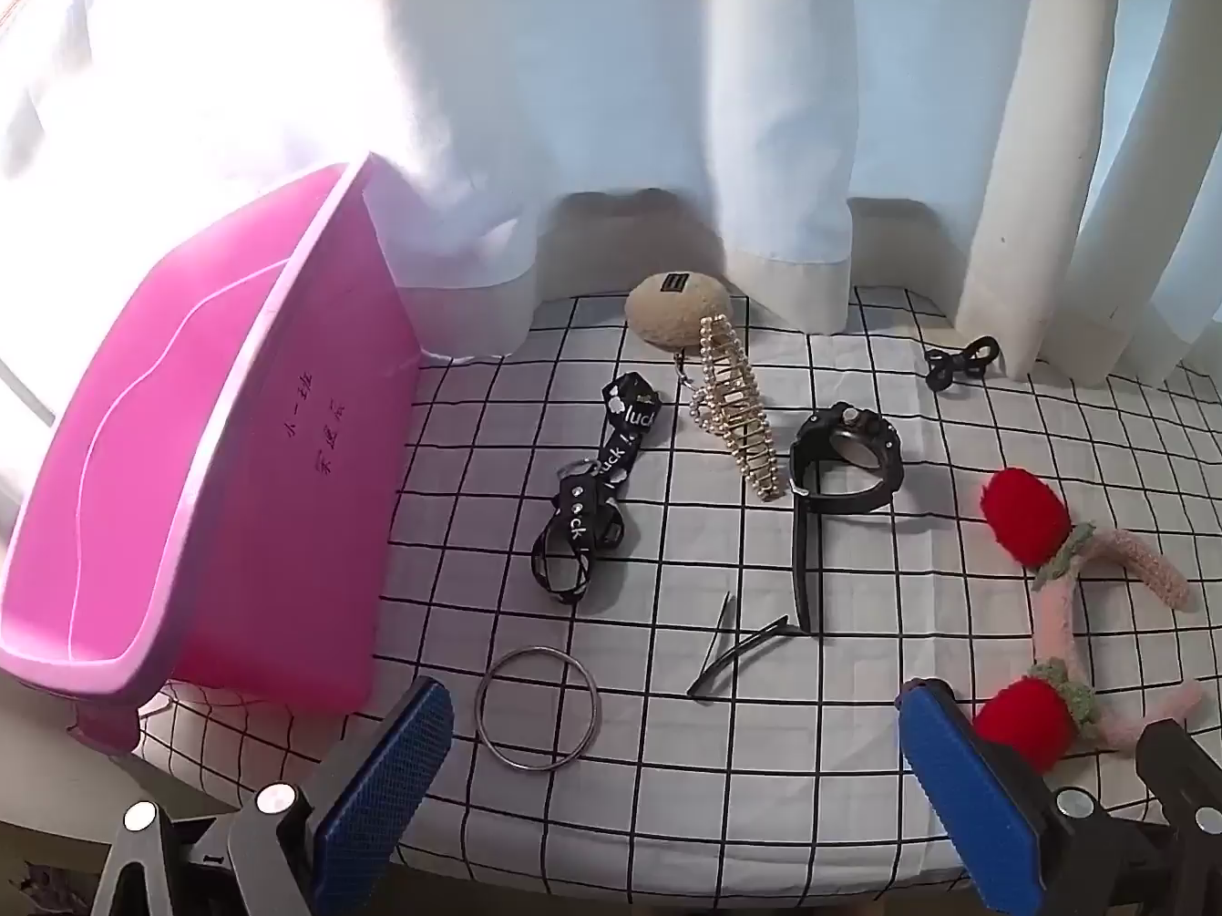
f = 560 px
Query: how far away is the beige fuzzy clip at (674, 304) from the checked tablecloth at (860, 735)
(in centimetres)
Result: Roughly 29.9 centimetres.
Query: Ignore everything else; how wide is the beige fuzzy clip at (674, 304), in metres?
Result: 0.077 metres or so.
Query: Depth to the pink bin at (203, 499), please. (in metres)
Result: About 0.147 metres.
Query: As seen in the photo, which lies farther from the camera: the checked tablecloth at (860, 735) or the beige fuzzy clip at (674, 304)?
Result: That's the beige fuzzy clip.
